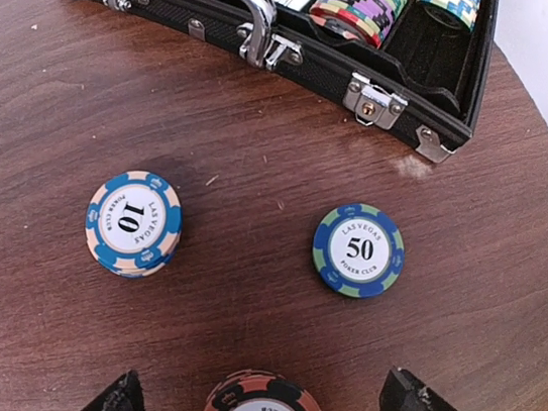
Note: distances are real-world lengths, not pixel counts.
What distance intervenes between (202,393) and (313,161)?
0.365 feet

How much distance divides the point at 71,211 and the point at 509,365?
8.84 inches

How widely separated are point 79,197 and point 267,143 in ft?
0.303

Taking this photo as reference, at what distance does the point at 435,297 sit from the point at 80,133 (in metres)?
0.189

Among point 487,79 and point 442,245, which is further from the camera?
point 487,79

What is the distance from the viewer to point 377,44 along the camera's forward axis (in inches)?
5.82

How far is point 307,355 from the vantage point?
0.419 ft

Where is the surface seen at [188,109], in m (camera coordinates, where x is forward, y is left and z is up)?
(0.161, 0.042, 0.047)

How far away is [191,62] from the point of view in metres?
0.171

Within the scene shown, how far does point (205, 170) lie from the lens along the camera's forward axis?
5.93 inches

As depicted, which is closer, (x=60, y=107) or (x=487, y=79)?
(x=60, y=107)

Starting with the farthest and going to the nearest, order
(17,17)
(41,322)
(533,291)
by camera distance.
1. (17,17)
2. (533,291)
3. (41,322)

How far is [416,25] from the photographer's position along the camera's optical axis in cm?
18.2

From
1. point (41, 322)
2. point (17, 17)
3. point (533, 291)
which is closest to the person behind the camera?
point (41, 322)

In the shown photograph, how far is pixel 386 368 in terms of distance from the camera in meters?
0.128

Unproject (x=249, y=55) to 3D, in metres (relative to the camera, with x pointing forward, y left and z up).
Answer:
(0.145, 0.011, 0.068)

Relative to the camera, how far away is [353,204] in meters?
0.144

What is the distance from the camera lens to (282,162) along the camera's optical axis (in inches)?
6.09

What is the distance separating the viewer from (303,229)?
0.145 meters

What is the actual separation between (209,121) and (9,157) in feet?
0.372

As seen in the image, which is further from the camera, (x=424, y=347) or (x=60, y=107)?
(x=60, y=107)

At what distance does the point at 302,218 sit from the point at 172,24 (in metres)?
0.133

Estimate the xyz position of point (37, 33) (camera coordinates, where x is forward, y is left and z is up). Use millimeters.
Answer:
(176, 161, 120)
